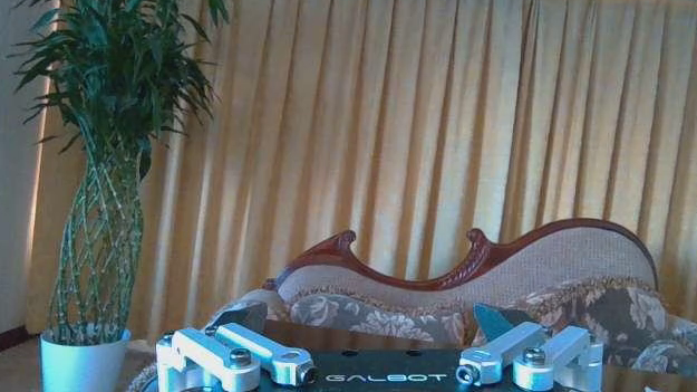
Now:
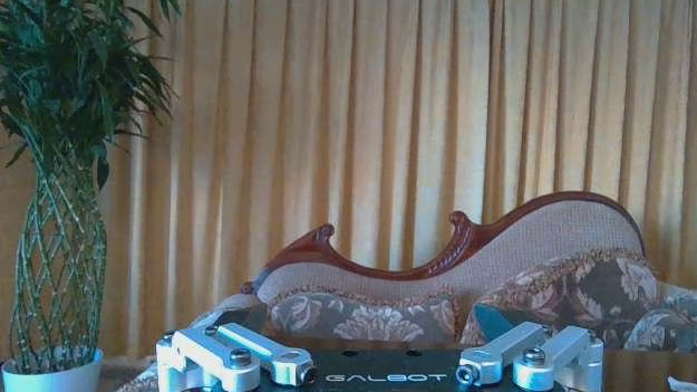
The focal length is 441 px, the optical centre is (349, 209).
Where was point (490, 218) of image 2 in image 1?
[507, 238]
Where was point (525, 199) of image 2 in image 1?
[543, 222]
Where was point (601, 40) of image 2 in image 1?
[631, 73]
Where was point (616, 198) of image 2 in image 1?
[634, 229]
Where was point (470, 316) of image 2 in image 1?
[477, 327]
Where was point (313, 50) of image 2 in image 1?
[349, 64]
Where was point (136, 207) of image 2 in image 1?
[170, 199]
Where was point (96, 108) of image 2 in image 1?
[146, 106]
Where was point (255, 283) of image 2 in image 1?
[277, 280]
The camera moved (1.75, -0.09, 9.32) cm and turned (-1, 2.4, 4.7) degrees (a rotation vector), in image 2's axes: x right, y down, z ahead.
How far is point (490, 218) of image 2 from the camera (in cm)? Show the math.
Match in image 1: (507, 238)
Lens distortion: small
With the camera's turn undone = (507, 238) rotated by (1, -2.4, -4.7) degrees = (488, 218)
Disparity in x = 488 - 490 = -2 px, too small to triangulate
Depth ~ 238.4 cm
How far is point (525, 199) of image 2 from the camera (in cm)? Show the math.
Match in image 1: (543, 222)
Lens distortion: small
With the camera's turn undone = (543, 222) rotated by (1, -2.4, -4.7) degrees = (521, 199)
Disparity in x = 521 - 525 = -4 px, too small to triangulate
Depth ~ 243.6 cm
